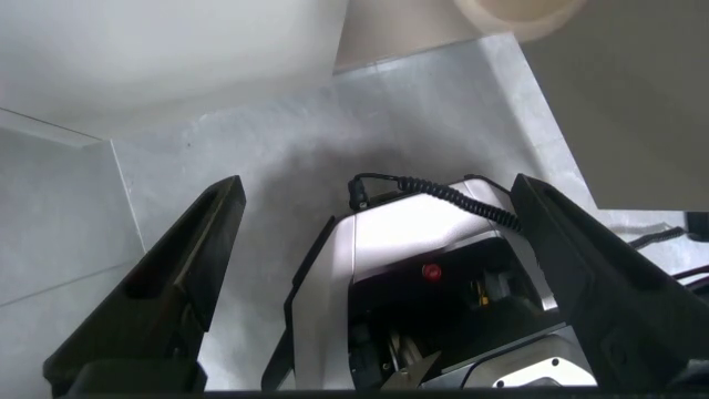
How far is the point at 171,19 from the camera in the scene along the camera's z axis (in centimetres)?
29.9

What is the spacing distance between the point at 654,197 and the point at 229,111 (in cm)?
76.1

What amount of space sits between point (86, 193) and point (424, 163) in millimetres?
610

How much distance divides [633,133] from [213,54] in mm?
608

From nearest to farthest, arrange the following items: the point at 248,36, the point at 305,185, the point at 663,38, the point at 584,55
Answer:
1. the point at 248,36
2. the point at 663,38
3. the point at 584,55
4. the point at 305,185

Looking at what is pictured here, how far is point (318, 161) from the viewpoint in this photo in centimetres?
73.3

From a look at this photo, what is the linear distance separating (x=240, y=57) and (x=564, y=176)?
29.10 inches

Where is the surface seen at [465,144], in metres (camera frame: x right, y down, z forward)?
(0.239, -0.127, 0.773)

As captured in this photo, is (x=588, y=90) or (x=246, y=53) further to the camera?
(x=588, y=90)

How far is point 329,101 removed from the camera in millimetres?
728

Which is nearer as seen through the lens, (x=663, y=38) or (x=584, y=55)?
(x=663, y=38)

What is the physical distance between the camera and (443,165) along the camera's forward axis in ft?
2.529

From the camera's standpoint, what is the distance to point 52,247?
0.456 metres

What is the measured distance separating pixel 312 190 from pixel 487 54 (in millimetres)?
466

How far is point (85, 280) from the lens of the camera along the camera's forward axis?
504mm

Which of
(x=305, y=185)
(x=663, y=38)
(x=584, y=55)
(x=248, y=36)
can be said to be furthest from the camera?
(x=305, y=185)

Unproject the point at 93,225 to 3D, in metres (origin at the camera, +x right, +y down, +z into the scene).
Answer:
(-0.408, 0.034, 0.557)

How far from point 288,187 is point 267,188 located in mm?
42

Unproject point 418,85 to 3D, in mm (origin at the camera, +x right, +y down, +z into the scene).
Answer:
(132, -244, 744)

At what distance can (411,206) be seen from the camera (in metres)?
0.523

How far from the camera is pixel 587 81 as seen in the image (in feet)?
1.913

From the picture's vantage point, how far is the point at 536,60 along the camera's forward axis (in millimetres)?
659

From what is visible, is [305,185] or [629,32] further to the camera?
[305,185]
